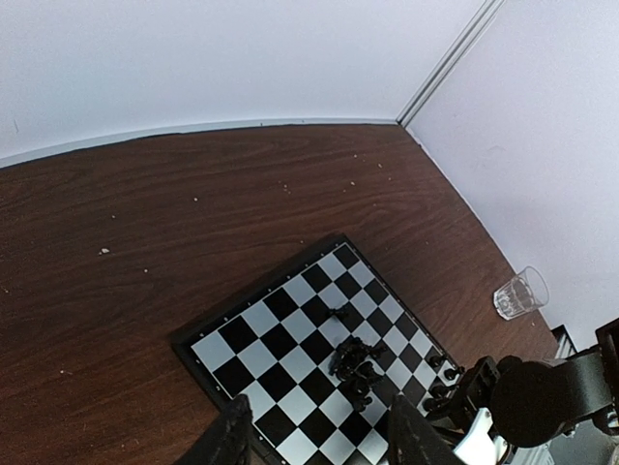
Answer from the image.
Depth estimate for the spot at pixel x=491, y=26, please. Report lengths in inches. Around 23.8 in
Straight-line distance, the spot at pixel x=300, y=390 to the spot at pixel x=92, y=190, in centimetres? Around 34.6 cm
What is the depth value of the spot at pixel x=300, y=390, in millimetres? Around 313 mm
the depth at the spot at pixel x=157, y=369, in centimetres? Around 27.6 cm
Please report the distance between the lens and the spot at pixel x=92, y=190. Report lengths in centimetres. Around 34.2 cm
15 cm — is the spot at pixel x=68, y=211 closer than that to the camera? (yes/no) No
